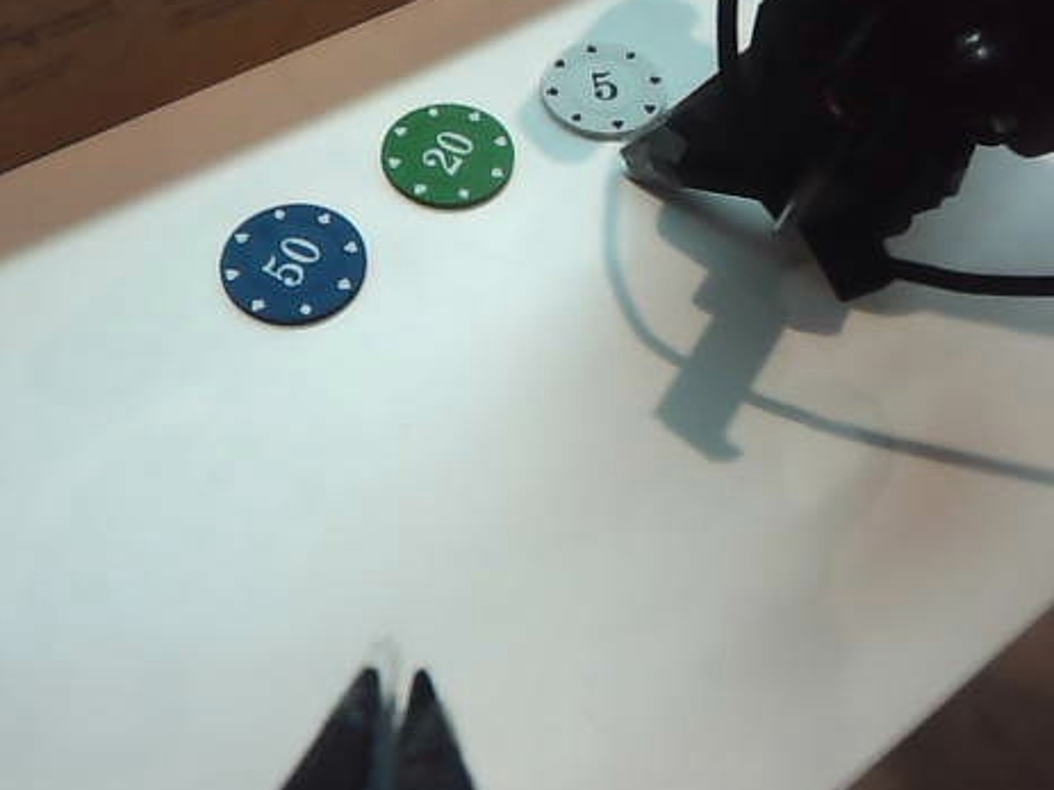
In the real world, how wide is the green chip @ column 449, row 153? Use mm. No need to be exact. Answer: Approx. 38 millimetres
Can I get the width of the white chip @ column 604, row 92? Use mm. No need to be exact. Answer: Approx. 37 millimetres
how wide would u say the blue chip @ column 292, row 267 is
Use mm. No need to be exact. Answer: Approx. 38 millimetres
